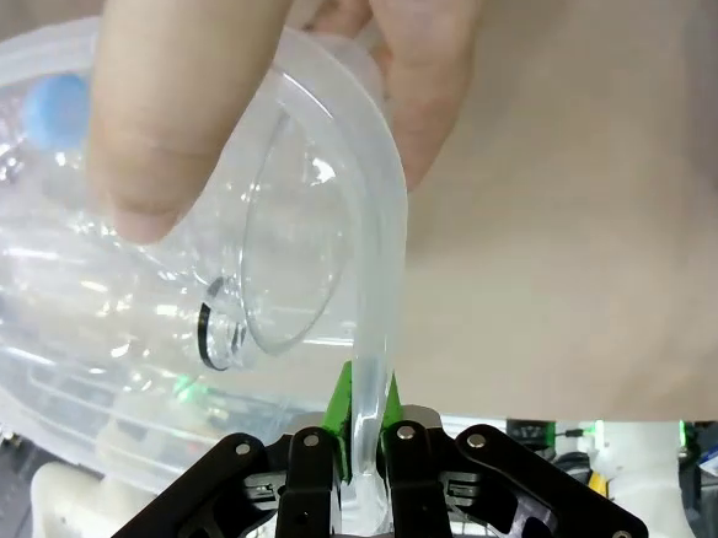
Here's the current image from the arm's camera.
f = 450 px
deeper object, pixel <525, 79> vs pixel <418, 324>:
Pixel <418, 324>
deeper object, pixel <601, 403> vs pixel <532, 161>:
Pixel <601, 403>
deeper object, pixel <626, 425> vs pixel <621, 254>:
Pixel <626, 425>
